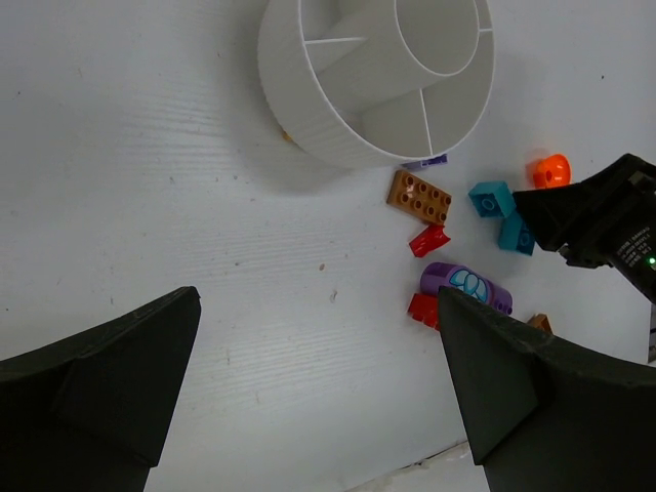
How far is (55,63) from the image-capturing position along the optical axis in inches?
9.16

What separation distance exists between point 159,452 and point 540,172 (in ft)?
1.47

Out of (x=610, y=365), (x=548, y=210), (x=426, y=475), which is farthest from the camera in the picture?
(x=426, y=475)

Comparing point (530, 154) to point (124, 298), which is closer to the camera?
point (124, 298)

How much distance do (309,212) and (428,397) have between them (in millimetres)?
227

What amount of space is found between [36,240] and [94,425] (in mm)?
199

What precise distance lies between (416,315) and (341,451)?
0.457 ft

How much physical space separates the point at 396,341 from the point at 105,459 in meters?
0.31

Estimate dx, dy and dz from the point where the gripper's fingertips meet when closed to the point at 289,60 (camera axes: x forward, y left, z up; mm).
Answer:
(73, 17, 123)

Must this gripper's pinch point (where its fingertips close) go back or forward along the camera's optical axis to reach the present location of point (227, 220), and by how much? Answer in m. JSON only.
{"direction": "forward", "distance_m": 0.139}

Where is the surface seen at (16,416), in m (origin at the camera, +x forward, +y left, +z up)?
(0.065, 0.052, -0.027)

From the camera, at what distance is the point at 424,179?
0.37m

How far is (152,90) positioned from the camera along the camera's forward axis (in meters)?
0.26

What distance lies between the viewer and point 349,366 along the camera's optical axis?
35.1 centimetres

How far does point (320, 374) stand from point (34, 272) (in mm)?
216

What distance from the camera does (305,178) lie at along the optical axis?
31.6 centimetres

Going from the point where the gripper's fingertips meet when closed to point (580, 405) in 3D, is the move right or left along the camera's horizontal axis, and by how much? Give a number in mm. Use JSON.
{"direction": "right", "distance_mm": 47}

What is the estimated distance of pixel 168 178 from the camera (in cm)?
26.8

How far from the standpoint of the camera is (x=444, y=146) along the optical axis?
26.3 cm

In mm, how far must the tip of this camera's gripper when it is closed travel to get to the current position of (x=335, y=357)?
208

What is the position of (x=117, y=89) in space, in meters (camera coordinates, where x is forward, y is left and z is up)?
(0.249, 0.134, 0.102)

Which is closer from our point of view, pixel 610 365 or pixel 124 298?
pixel 610 365

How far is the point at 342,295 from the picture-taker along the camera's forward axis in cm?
34.2

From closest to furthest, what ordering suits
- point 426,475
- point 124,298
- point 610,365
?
point 610,365 < point 124,298 < point 426,475

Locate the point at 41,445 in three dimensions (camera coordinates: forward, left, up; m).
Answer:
(0.071, 0.051, -0.034)

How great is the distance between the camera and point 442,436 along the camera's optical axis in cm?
41.5

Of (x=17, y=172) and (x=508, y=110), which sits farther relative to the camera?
(x=508, y=110)
